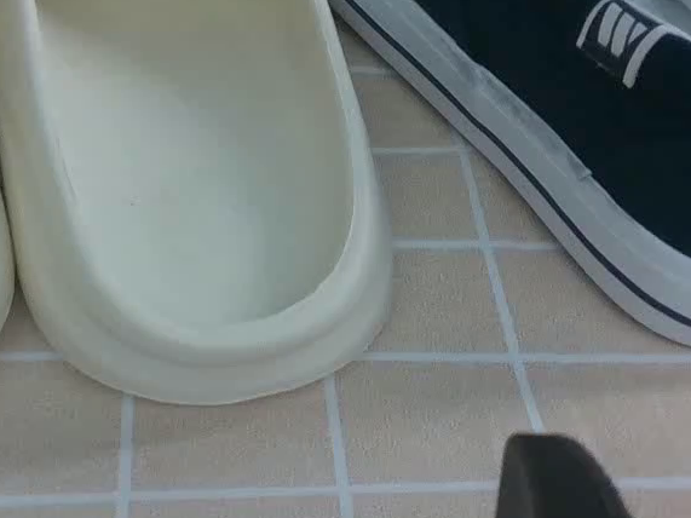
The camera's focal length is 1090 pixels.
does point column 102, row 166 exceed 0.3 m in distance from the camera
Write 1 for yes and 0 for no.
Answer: 1
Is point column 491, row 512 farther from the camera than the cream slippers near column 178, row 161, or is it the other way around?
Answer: The cream slippers near column 178, row 161.
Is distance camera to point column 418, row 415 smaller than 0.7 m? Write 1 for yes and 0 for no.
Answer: 1
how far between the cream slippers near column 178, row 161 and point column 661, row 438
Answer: About 0.184 m.
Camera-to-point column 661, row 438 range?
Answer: About 0.355 m.
